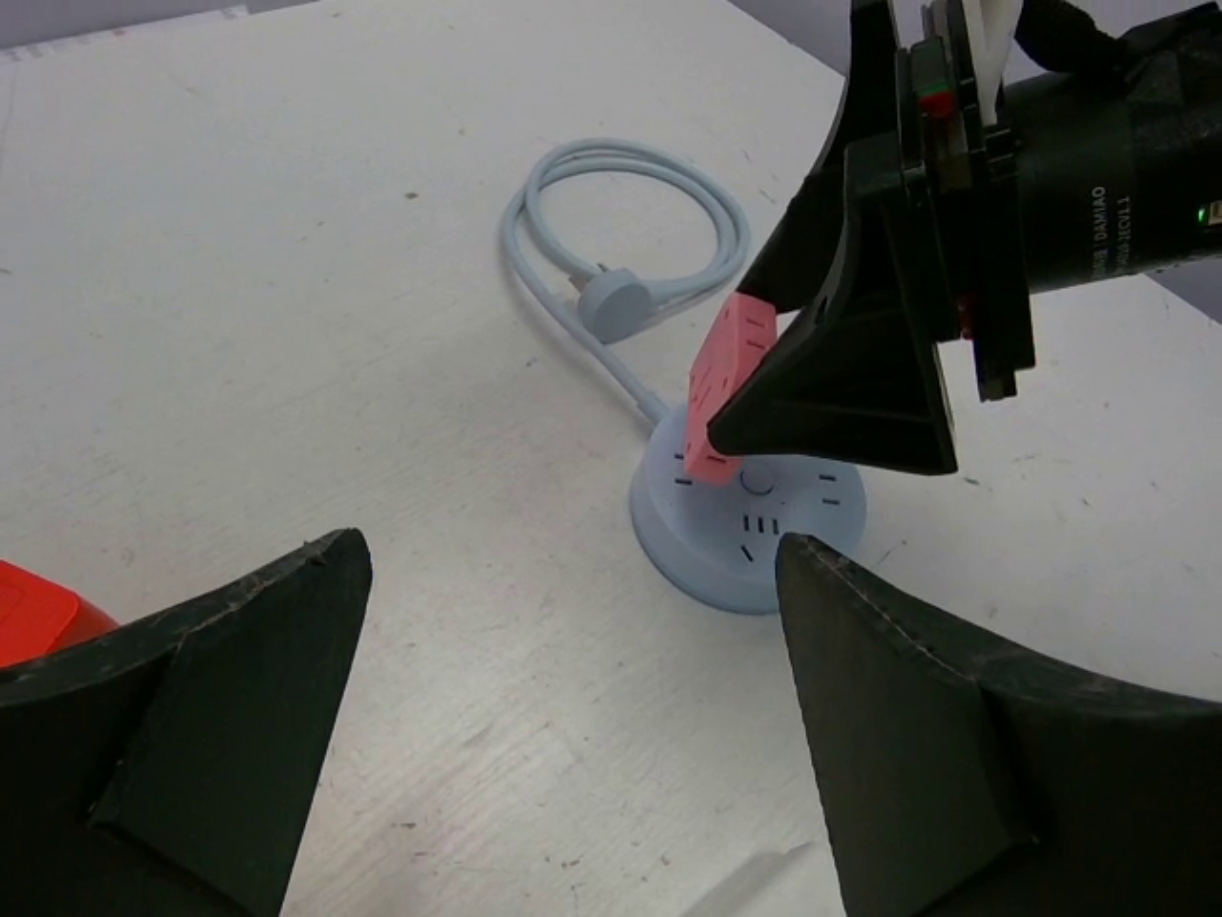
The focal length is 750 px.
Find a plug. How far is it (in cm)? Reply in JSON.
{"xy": [613, 304], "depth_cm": 37.5}
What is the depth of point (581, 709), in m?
0.287
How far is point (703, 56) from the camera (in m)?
0.588
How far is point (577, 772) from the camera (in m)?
0.274
